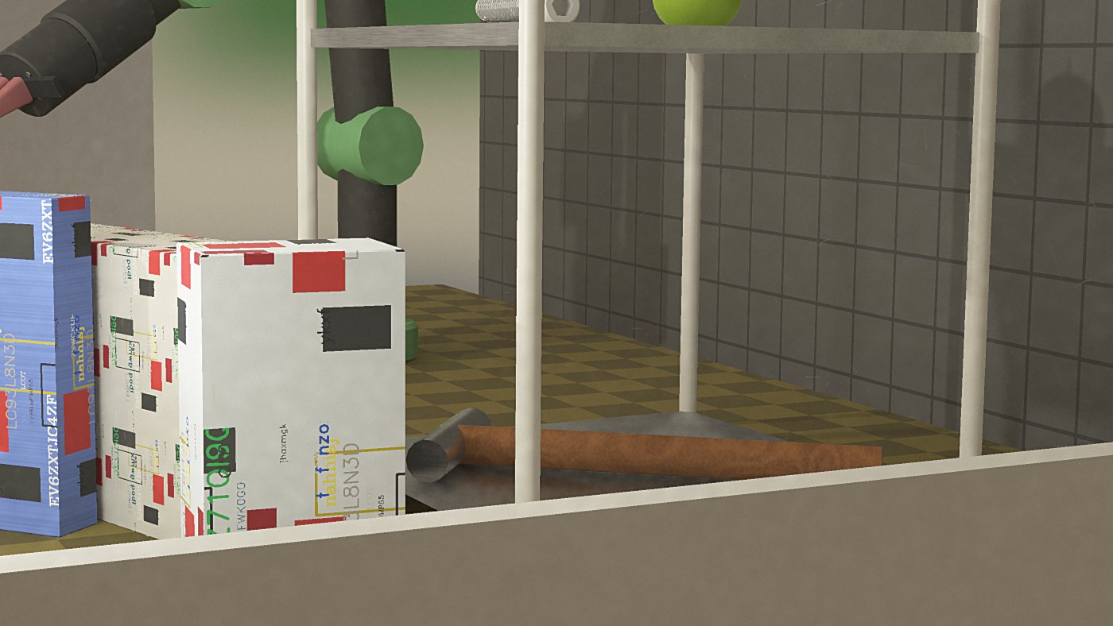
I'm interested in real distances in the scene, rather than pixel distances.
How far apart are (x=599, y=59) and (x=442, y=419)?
68.6cm

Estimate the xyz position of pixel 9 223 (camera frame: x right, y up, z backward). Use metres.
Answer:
(-0.303, 0.050, -1.024)

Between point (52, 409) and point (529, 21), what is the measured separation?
1.145ft

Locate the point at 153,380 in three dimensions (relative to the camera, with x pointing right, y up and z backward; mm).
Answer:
(-223, -38, -1023)

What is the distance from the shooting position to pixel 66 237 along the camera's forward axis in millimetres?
1026

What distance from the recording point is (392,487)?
36.70 inches

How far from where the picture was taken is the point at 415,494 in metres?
1.100

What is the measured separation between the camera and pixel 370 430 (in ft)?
3.031

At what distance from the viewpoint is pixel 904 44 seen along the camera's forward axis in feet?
3.431

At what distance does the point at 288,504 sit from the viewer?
91.3 cm

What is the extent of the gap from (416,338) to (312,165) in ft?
1.557

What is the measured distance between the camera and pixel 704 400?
4.880 ft

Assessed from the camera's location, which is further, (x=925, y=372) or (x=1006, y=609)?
(x=925, y=372)

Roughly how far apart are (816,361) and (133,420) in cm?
75.1

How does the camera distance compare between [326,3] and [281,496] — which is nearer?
[281,496]

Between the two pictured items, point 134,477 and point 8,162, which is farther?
point 8,162

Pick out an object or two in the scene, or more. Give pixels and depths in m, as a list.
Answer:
- box [290,383]: 0.906 m

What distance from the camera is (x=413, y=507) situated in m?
1.091
